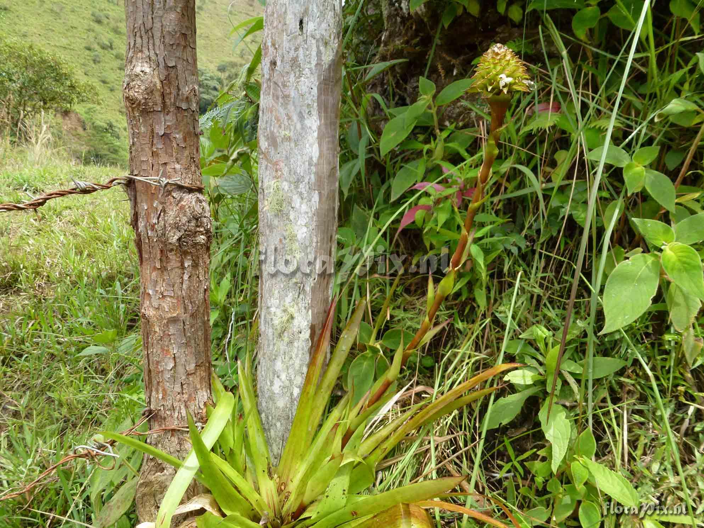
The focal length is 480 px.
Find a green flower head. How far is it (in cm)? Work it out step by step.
Pixel: (500, 72)
Endpoints: (474, 72), (534, 84)
Size in pixels = √((534 − 474)² + (84 − 72)²) = 61 px
True size ≈ 6.8 cm
Depth = focal length × true size ÷ size in pixels = 480 × 6.8 ÷ 61 = 53.5 cm
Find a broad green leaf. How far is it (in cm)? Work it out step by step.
Pixel: (629, 291)
Endpoints: (600, 334), (650, 255)
Size in pixels = √((650 − 600)² + (334 − 255)²) = 93 px
True size ≈ 12.5 cm
Depth = focal length × true size ÷ size in pixels = 480 × 12.5 ÷ 93 = 64.5 cm
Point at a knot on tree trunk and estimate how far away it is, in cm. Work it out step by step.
Pixel: (189, 221)
Endpoints: (187, 191), (189, 247)
Size in pixels = √((189 − 187)² + (247 − 191)²) = 56 px
True size ≈ 8.2 cm
Depth = focal length × true size ÷ size in pixels = 480 × 8.2 ÷ 56 = 70.3 cm
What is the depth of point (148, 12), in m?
0.66
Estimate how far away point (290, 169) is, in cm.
75.0
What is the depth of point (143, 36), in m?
0.66
